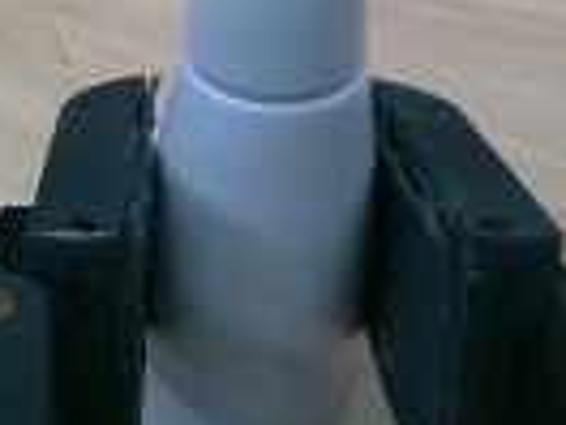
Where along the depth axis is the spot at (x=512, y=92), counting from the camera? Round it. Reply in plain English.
The depth is 26 cm.
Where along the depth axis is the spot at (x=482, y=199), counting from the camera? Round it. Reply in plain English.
The depth is 8 cm.
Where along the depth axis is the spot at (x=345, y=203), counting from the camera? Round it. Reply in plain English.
The depth is 9 cm.
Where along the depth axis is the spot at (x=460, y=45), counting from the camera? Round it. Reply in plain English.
The depth is 28 cm.
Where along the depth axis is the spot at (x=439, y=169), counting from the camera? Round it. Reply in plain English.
The depth is 9 cm.
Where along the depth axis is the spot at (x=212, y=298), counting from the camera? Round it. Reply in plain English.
The depth is 9 cm.
